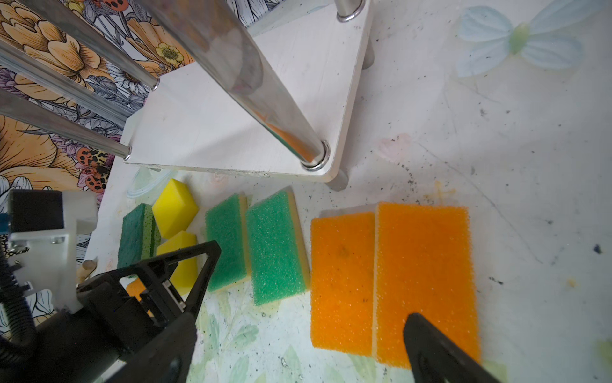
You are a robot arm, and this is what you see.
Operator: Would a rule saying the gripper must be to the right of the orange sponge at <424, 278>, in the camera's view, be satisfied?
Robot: No
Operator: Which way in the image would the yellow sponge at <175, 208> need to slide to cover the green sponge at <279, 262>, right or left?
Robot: Right
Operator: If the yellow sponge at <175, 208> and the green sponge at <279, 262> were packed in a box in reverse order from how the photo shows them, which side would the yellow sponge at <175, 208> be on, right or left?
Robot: Right
